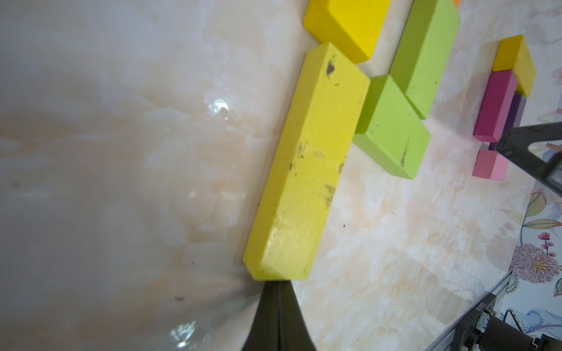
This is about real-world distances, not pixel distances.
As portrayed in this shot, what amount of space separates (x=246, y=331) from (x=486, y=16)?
287 mm

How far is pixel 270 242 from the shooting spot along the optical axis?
72 millimetres

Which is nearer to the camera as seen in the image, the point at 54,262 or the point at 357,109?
the point at 54,262

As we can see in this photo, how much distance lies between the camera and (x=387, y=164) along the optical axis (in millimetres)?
116

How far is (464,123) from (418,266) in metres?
0.134

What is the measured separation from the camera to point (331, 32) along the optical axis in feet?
0.248

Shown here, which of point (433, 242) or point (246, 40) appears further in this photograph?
point (433, 242)

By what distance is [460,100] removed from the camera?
0.173m

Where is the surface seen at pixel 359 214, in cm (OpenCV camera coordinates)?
(4.9, 2.3, 12.5)

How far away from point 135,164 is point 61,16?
3.6 cm

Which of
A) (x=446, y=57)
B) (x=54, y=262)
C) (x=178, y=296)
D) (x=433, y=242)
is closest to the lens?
(x=54, y=262)

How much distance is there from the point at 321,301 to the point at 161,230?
102 millimetres

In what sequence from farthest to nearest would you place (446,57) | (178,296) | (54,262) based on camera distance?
(446,57)
(178,296)
(54,262)

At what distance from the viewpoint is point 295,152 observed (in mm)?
70

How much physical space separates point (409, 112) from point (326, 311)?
0.122m

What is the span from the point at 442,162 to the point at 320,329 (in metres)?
0.164

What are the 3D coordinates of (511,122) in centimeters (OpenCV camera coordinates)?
(26.0, -5.6, 22.4)

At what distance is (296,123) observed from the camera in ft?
0.241

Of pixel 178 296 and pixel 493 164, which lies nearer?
pixel 178 296

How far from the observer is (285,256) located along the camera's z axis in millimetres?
77

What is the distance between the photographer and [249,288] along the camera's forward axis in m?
0.091

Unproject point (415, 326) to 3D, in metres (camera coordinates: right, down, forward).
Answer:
(0.147, 0.154, 0.221)

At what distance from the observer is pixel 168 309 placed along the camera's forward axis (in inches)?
2.91
